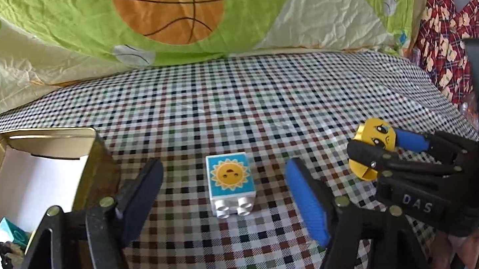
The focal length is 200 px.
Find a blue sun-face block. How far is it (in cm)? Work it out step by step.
Location: (232, 190)
Edge pixels: (208, 188), (253, 182)
Size in the image = √((253 - 208)² + (188 - 182)²) = 45 px
Physical size ≈ 3.1 cm
Distance from the camera = focal length · physical size / size in the image = 200 · 3.1 / 45 = 13.8 cm
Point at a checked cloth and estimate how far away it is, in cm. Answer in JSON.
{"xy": [274, 108], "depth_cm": 24.3}
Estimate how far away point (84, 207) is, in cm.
9.9
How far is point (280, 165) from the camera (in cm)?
17.8
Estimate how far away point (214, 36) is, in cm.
28.5
